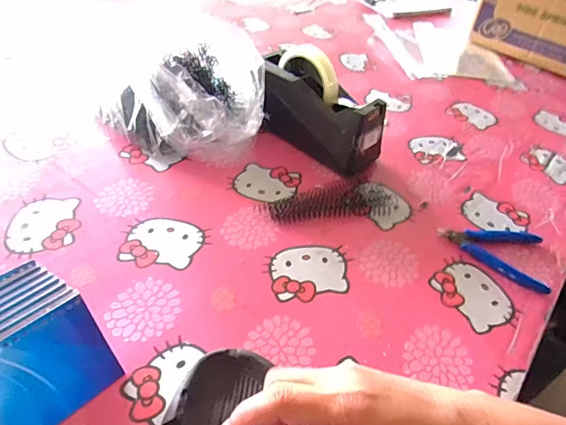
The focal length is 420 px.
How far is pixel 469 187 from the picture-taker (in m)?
0.577

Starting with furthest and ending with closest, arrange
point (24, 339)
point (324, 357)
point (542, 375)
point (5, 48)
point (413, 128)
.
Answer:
point (542, 375) → point (5, 48) → point (413, 128) → point (324, 357) → point (24, 339)

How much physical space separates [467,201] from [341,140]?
0.187 m

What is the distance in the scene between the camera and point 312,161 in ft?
1.920

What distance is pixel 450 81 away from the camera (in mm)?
816

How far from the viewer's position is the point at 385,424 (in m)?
0.216

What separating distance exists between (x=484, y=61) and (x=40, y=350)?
3.256 feet

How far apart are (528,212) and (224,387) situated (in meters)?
0.447

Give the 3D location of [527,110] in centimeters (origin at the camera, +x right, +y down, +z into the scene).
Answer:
(43.9, -18.3, 75.7)

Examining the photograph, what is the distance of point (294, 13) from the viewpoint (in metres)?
1.024

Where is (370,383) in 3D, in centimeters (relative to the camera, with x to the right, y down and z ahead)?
(4.8, 9.3, 23.0)

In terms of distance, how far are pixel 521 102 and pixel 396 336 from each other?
1.955ft

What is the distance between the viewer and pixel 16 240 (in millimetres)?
441

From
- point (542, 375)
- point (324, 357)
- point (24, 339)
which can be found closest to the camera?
point (24, 339)

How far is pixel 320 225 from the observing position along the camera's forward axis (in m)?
0.494

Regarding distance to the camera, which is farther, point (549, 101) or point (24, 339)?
point (549, 101)

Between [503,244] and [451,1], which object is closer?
[503,244]

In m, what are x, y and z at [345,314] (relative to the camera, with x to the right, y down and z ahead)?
(0.061, 0.100, 0.414)

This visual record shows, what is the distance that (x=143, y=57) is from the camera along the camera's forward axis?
2.424 feet

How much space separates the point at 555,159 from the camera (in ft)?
2.107

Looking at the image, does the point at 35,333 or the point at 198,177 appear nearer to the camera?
the point at 35,333

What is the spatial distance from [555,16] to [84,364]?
99.7cm

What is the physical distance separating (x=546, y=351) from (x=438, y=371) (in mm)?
917
